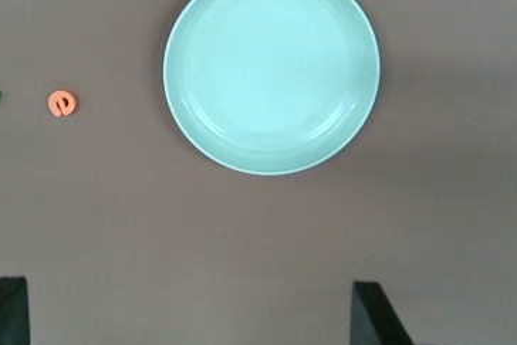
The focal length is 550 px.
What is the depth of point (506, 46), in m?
0.527
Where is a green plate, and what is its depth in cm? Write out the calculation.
Location: (271, 68)
Edge pixels: (164, 70), (379, 70)
Size in the image = 379 - 164 = 215 px
Real size ≈ 19.9 cm
Distance from the camera = focal length · real size / size in the image = 550 · 19.9 / 215 = 50.9 cm
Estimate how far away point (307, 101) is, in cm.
53.4
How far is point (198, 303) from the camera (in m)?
0.605
